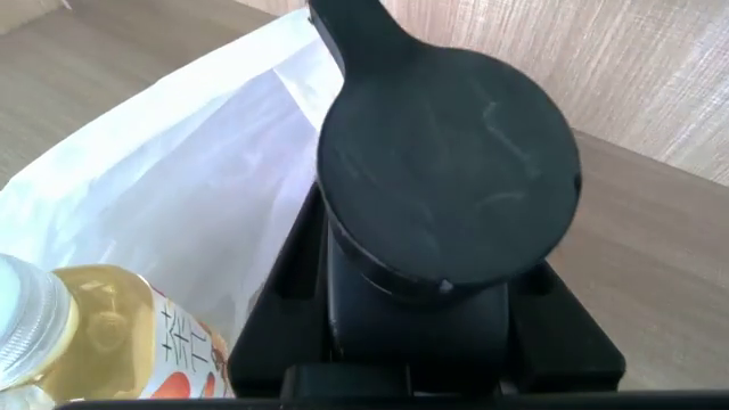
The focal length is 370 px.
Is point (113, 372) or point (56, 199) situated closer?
point (113, 372)

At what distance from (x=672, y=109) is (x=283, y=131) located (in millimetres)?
335

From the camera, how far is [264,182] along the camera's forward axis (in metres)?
0.293

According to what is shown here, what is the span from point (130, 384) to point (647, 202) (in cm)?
40.4

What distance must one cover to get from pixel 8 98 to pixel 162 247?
355 mm

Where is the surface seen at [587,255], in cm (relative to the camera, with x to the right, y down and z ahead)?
(18.2, 4.3, 30.0)

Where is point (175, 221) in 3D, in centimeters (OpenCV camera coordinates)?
(-13.7, 1.3, 26.7)

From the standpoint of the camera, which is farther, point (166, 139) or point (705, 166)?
point (705, 166)

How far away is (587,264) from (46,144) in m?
0.540

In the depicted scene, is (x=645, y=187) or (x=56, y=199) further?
(x=645, y=187)

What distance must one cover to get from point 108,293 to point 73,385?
33 mm

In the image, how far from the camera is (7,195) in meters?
0.195

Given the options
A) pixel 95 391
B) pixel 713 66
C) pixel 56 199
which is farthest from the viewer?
pixel 713 66

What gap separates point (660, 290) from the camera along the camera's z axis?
284 millimetres

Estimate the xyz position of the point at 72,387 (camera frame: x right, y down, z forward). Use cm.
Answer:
(-9.9, 6.2, 12.3)

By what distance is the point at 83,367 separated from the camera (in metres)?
0.126

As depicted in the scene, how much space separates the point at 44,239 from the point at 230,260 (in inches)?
4.50

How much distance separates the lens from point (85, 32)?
1.692 feet

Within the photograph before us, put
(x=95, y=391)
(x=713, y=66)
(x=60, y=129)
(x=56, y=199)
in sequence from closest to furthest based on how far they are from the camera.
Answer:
(x=95, y=391) → (x=56, y=199) → (x=713, y=66) → (x=60, y=129)

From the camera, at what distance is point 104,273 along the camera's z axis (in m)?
0.146

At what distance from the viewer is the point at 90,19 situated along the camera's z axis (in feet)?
1.748

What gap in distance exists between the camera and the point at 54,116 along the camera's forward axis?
415mm

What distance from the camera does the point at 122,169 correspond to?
23.1cm
